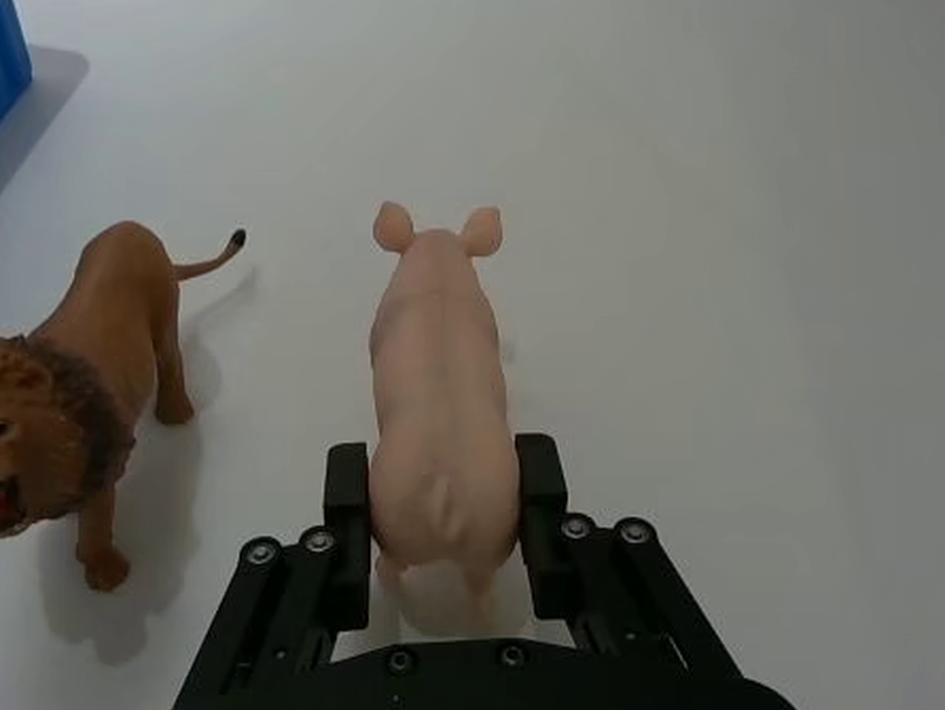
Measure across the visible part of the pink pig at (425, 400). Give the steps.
Real span: about 2.7 cm
Endpoints: (374, 401), (508, 399)
Span in the image = sqrt((508 - 374)^2 + (401 - 399)^2) = 134 px
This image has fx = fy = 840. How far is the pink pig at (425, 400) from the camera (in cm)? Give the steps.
Distance from the camera = focal length * real span / span in the image = 840 * 2.7 / 134 = 16.9 cm
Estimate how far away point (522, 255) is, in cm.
26.9
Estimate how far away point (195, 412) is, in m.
0.22
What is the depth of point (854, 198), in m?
0.30
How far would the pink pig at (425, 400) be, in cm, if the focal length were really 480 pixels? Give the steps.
Distance from the camera = focal length * real span / span in the image = 480 * 2.7 / 134 = 9.7 cm
